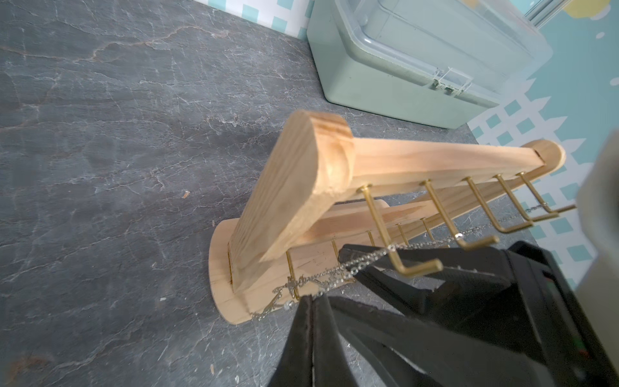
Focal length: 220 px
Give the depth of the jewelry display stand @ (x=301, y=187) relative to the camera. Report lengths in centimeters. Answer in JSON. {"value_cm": 6.2}
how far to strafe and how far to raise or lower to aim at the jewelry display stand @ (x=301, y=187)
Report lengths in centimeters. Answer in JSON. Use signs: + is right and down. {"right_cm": -0.3, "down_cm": -6.0}
